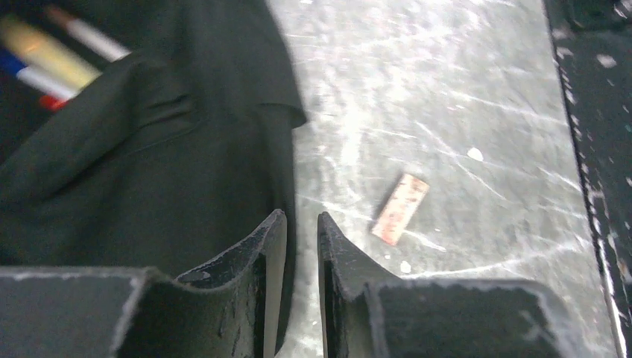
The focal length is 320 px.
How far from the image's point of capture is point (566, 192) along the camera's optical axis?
242 millimetres

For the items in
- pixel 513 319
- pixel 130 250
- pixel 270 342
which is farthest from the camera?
pixel 130 250

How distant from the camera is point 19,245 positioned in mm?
215

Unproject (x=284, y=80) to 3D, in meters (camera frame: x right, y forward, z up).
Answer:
(-0.025, 0.266, 0.083)

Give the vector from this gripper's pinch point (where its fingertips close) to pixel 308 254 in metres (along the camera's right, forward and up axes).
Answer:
(0.001, 0.111, -0.042)

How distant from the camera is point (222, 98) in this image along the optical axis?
23.3cm

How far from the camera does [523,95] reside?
0.866ft

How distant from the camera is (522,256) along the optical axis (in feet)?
0.774

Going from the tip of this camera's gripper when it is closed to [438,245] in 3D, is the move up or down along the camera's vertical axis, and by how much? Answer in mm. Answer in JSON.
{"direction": "down", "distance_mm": 32}

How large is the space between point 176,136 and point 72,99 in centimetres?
6.1

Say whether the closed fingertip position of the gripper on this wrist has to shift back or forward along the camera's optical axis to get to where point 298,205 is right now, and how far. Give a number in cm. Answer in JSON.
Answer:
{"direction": "forward", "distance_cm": 12.1}

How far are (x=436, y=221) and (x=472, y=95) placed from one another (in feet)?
0.372

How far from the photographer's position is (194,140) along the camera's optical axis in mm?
223

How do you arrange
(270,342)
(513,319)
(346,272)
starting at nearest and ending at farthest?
(513,319), (346,272), (270,342)

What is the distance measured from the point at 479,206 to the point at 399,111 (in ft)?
0.331

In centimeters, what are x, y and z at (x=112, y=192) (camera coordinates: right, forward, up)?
(-13.8, 21.7, -0.8)

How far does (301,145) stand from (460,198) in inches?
5.43

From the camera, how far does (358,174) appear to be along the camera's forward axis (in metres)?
0.270

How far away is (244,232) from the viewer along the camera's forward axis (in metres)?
0.220

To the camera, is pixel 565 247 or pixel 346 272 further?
pixel 565 247

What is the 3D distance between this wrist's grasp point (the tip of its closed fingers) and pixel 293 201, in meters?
0.113

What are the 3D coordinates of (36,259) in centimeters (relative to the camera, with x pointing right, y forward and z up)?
(-18.7, 21.3, -5.2)

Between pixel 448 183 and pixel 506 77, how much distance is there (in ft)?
0.348

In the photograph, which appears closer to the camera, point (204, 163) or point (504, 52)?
point (204, 163)

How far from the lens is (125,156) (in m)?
0.218

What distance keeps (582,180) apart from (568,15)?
0.472ft

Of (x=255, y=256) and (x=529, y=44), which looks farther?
(x=529, y=44)
